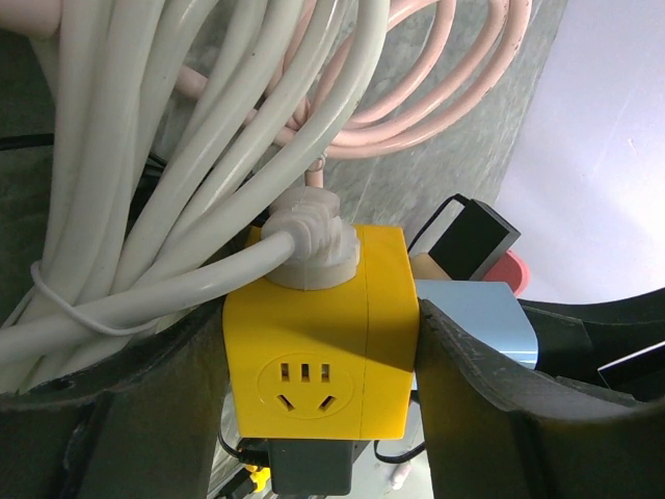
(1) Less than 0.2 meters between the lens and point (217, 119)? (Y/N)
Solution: Y
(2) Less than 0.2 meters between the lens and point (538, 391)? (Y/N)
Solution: Y
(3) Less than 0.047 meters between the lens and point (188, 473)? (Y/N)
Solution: N
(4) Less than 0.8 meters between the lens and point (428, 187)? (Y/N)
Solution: Y
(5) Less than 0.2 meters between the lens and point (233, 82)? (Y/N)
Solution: Y
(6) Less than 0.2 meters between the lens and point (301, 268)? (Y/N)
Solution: Y
